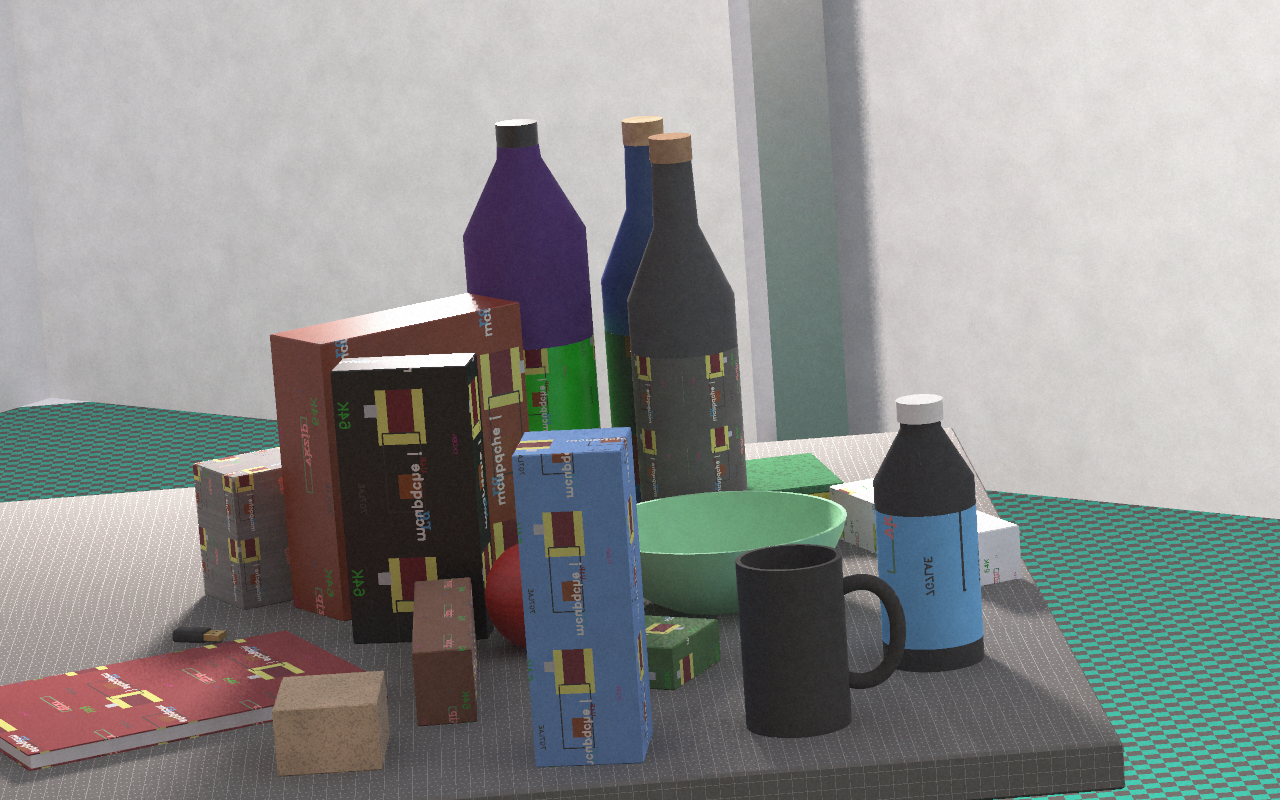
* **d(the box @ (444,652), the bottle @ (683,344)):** 0.4 meters
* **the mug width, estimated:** 0.1 meters
